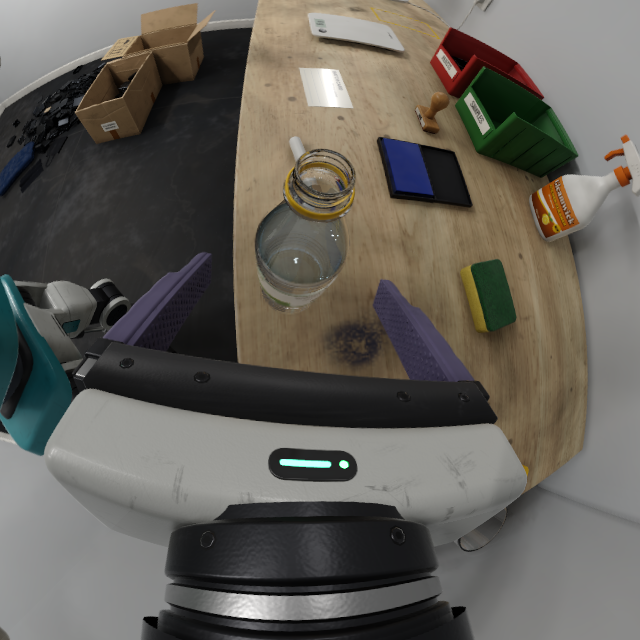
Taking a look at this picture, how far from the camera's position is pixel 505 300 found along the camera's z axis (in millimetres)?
328

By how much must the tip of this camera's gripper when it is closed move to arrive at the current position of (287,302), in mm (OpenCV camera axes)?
(-8, 16, 18)

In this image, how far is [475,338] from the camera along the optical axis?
34.7cm

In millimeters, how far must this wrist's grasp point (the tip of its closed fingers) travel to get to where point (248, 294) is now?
112

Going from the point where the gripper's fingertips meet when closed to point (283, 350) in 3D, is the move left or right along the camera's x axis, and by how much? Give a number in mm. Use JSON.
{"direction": "left", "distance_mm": 22}

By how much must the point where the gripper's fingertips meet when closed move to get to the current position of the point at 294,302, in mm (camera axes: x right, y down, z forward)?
(-2, 16, 15)

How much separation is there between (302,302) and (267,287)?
0.03 m

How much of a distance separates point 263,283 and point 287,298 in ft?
0.07

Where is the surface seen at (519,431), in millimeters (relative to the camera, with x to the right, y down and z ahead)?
(332, 186, 349)

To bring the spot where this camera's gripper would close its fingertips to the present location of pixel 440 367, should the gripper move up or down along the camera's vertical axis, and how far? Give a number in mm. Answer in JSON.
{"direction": "down", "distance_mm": 52}

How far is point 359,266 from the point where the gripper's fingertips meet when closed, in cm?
14.2

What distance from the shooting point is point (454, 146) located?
390mm

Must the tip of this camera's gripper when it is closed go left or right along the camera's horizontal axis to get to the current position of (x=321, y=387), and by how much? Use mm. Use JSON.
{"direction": "right", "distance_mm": 19}

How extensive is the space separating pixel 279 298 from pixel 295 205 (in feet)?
0.38

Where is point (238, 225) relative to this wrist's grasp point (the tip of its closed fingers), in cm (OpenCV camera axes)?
(-7.9, -8.2, 10.1)

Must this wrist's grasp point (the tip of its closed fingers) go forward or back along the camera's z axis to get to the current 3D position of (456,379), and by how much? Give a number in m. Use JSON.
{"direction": "back", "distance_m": 0.096}

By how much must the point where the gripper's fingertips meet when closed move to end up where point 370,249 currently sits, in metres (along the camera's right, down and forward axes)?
(0.081, -0.057, 0.127)

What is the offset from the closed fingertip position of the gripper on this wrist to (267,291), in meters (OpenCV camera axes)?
(-0.024, 0.007, 0.017)

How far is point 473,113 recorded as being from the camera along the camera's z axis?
36.7 cm
